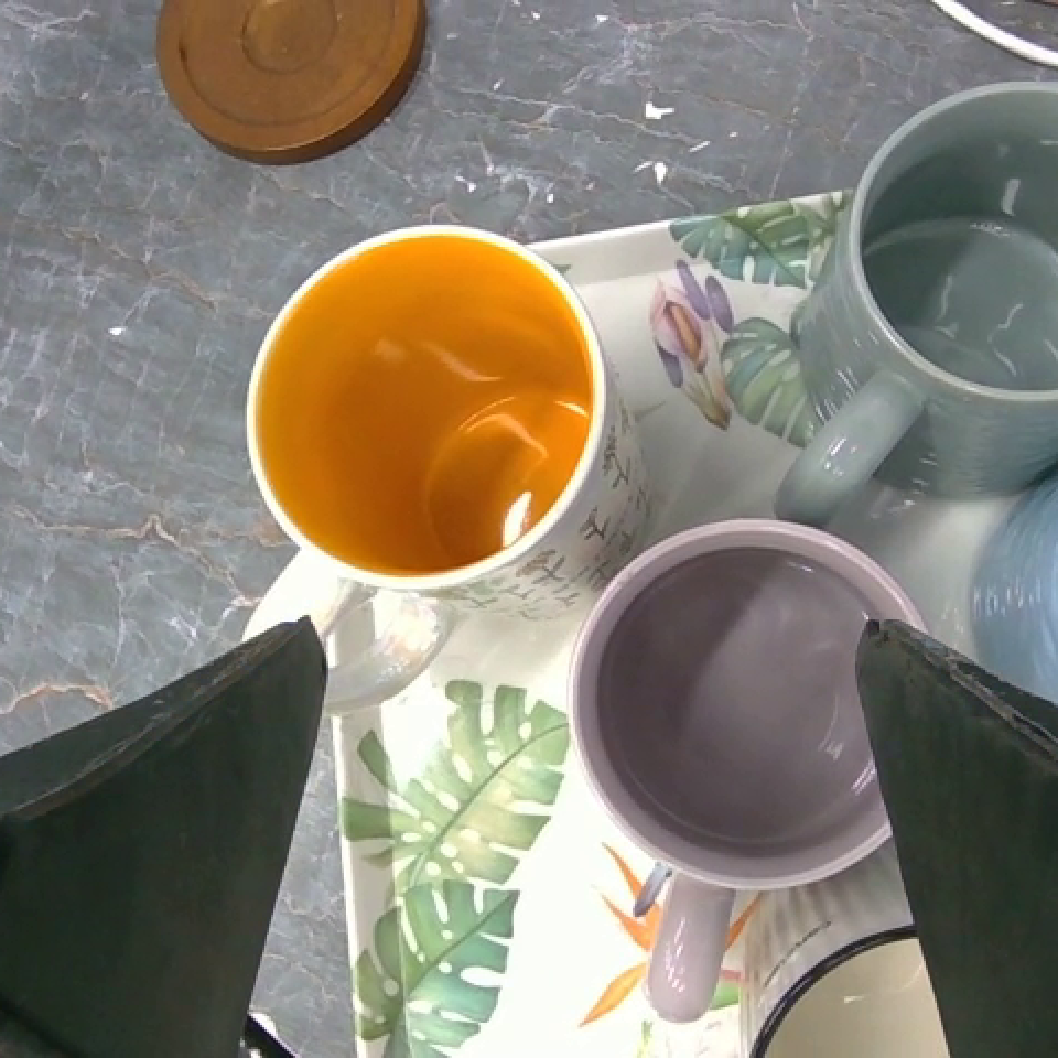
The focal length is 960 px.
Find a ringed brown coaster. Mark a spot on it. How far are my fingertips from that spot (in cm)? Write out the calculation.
Where the fingertips would meet: at (587, 639), depth ≈ 15.0 cm
Ringed brown coaster: at (287, 71), depth ≈ 37.5 cm
Forward = object depth - fingertip depth = 37.5 - 15.0 = 22.5 cm
Right of the fingertips ≈ -12.1 cm
Down from the fingertips ≈ -19.9 cm
Total distance = √(forward² + right² + down²) = √(22.5² + (-12.1)² + (-19.9)²) = 32.4 cm
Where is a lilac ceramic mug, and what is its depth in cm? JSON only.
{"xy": [715, 706], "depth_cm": 31.5}
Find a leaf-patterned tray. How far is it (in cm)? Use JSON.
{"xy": [494, 869], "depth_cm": 32.0}
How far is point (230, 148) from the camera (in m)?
0.37
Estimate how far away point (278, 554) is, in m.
0.35
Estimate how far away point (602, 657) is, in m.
0.26
